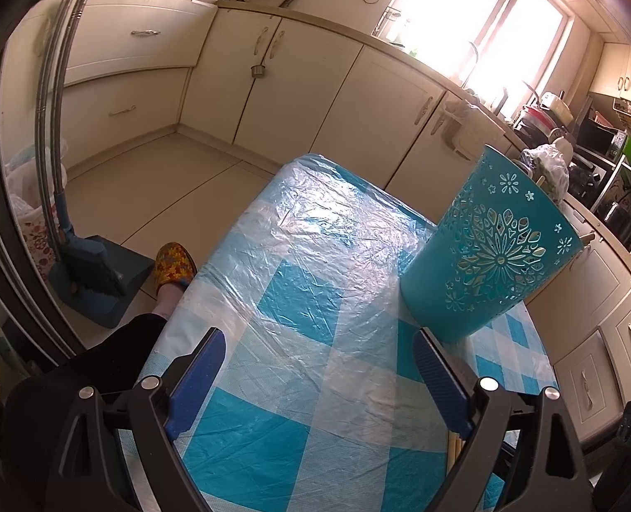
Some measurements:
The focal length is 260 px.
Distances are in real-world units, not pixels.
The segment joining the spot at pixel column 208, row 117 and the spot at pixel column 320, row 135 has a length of 58.3 cm.
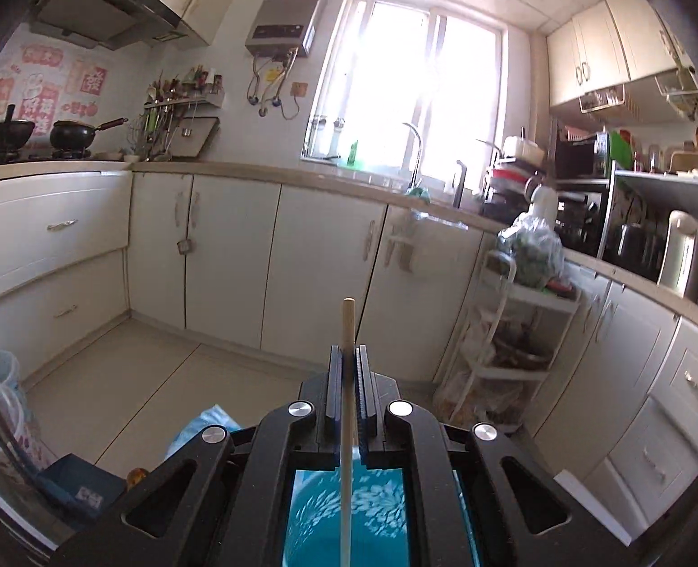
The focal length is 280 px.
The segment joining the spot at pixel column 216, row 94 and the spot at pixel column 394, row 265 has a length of 139.9 cm.
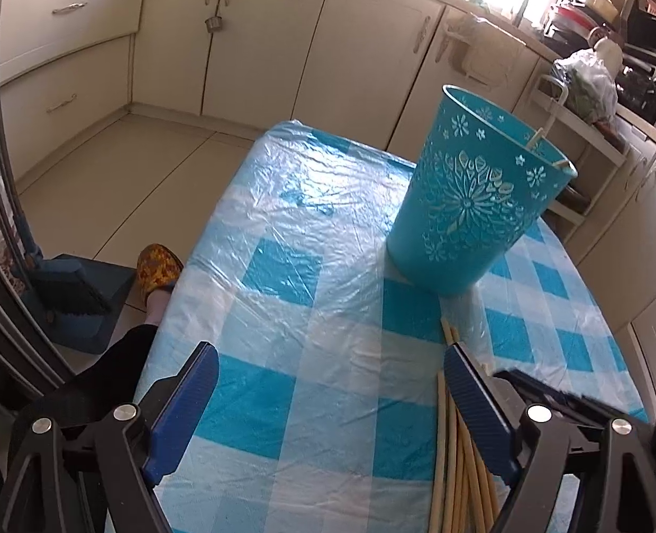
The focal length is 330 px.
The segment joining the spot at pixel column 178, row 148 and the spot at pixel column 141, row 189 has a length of 27.4 cm.
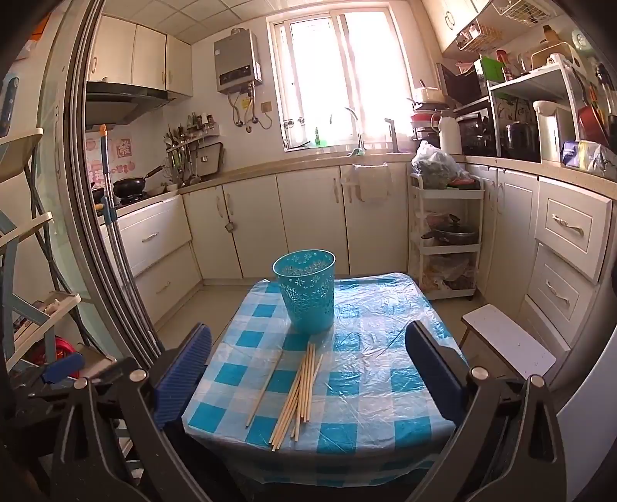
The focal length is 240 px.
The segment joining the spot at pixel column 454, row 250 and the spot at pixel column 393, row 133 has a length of 95.2 cm.
